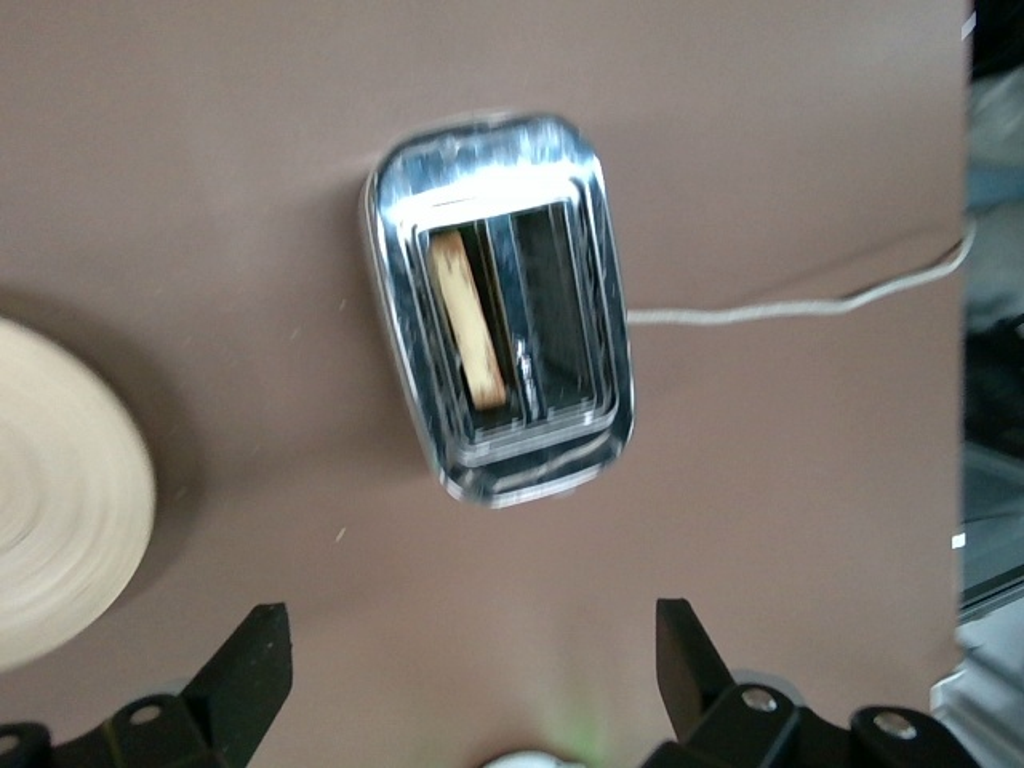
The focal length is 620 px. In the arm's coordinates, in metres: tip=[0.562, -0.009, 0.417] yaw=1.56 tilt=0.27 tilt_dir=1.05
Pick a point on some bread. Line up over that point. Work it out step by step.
Bread: pixel (468, 338)
Where the gripper would land: (404, 389)
Error right in the picture ≈ 0.042 m
Error up in the picture ≈ 0.032 m
Picture right, in the arm's axes = (cos(yaw), sin(yaw)) = (cos(1.56), sin(1.56)) = (0.011, 1.000)
Picture up, in the arm's axes = (-sin(yaw), cos(yaw)) = (-1.000, 0.011)
Move = error right × picture right + error up × picture up = 0.042 × (0.011, 1.000) + 0.032 × (-1.000, 0.011) = (-0.032, 0.042) m
Goal = tip + move = (0.562, -0.009) + (-0.032, 0.042) = (0.530, 0.033) m
Length of the move = √((-0.032)² + 0.042²) = 0.053 m
Lined up before moving (within 0.02 m)? 0.053 ≥ 0.02, so no
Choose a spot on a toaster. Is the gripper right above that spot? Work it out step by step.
Toaster: pixel (488, 466)
Where the gripper would land: (404, 389)
Error right in the picture ≈ 0.054 m
Error up in the picture ≈ -0.055 m
Picture right, in the arm's axes = (cos(yaw), sin(yaw)) = (cos(1.56), sin(1.56)) = (0.011, 1.000)
Picture up, in the arm's axes = (-sin(yaw), cos(yaw)) = (-1.000, 0.011)
Move = error right × picture right + error up × picture up = 0.054 × (0.011, 1.000) + (-0.055) × (-1.000, 0.011) = (0.056, 0.053) m
Goal = tip + move = (0.562, -0.009) + (0.056, 0.053) = (0.618, 0.044) m
Length of the move = √(0.056² + 0.053²) = 0.077 m
Lined up (within 0.02 m)? 0.077 ≥ 0.02, so no
